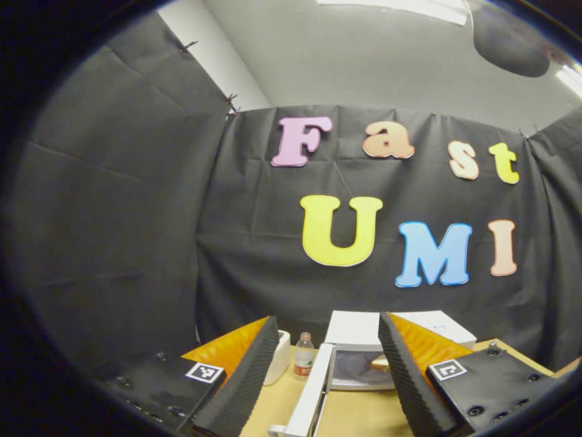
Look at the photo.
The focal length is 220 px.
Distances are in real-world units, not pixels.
The distance separating the point at 245,248 and the point at 291,253 is roughly 20.8 centimetres.
Between the point at 200,148 and the point at 185,310, the one closer to the camera is the point at 185,310.
The point at 291,253 sits 89.5 centimetres from the camera.
Between the point at 237,337 and the point at 215,123, the more distant from the lens is the point at 215,123.
Between the point at 245,248 and the point at 302,85, the one that comes first in depth is the point at 245,248.
The distance separating the point at 185,310 and the point at 302,85 is roughly 274.5 centimetres.
